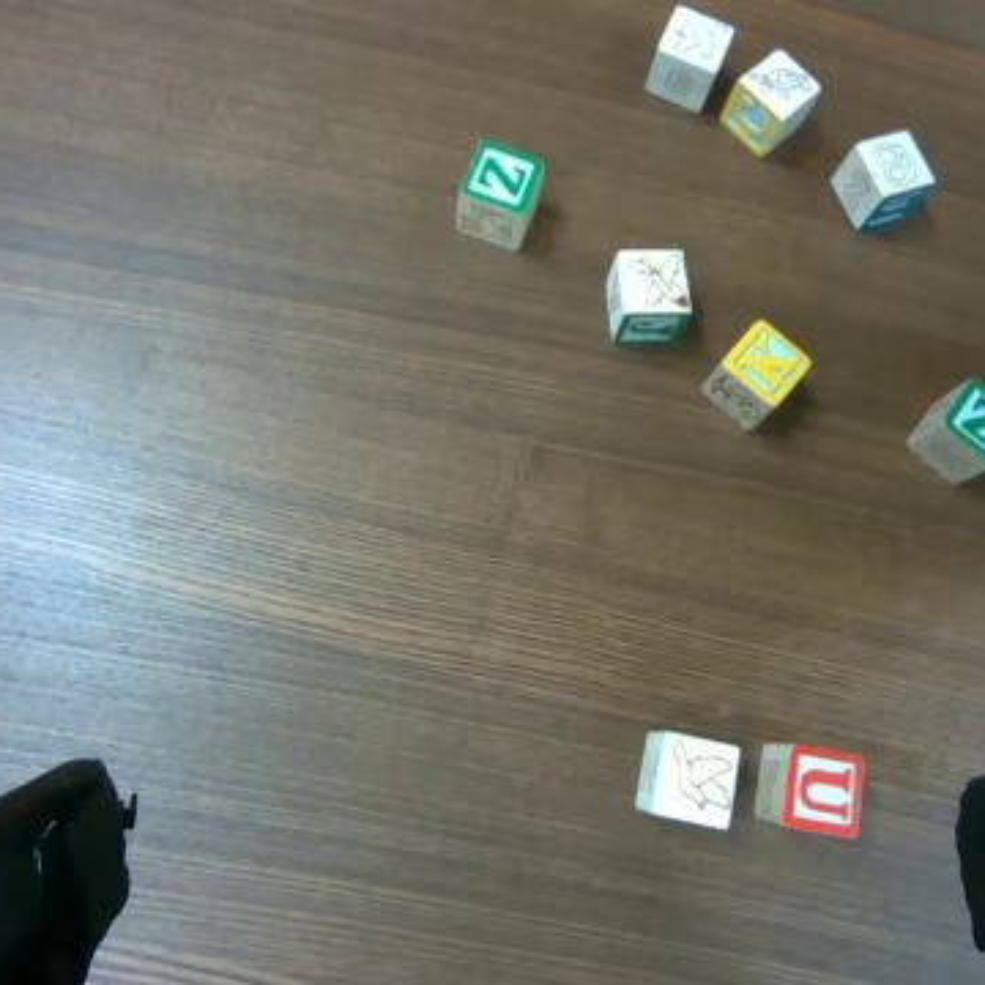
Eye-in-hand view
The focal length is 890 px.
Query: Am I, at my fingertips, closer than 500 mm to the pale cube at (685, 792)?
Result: yes
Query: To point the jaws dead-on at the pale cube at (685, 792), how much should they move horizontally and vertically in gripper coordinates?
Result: right by 48 mm, then down by 170 mm
